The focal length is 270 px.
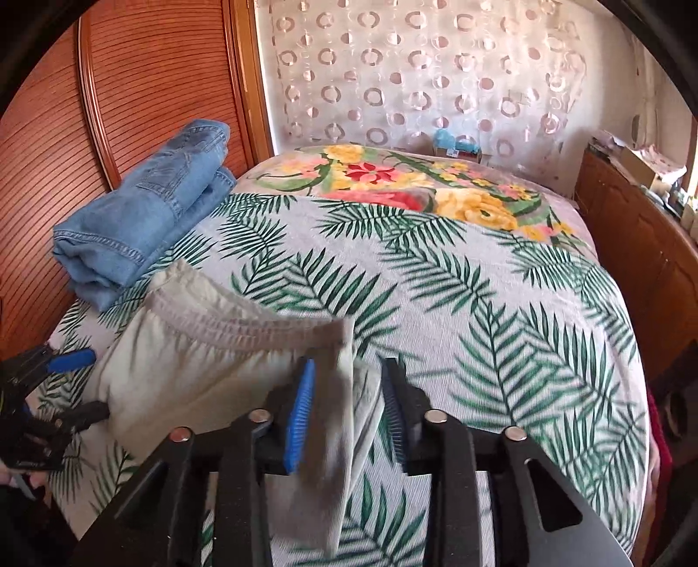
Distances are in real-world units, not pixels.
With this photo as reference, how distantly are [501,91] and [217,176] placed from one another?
1.970m

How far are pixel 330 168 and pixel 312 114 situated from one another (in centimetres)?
114.2

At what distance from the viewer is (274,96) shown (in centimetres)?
177.0

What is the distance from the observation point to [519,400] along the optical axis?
0.490ft

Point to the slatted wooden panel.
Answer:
[144,78]

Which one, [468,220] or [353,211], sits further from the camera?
[468,220]

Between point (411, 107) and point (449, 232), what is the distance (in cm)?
187.7

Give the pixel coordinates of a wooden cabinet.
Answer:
(645, 244)

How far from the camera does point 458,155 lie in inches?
61.85

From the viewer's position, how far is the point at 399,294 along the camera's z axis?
216mm

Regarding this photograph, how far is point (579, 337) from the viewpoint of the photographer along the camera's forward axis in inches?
6.80

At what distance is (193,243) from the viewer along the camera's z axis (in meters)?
0.294

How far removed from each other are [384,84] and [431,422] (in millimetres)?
2118

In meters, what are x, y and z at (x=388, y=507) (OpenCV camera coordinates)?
(0.024, 0.104, 0.119)

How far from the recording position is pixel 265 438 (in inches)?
2.94

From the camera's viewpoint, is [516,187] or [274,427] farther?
[516,187]

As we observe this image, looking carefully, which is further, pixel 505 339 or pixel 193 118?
pixel 193 118

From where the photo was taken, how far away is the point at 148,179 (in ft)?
0.869

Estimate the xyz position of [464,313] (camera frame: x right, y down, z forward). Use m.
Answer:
(0.091, 0.005, 0.199)
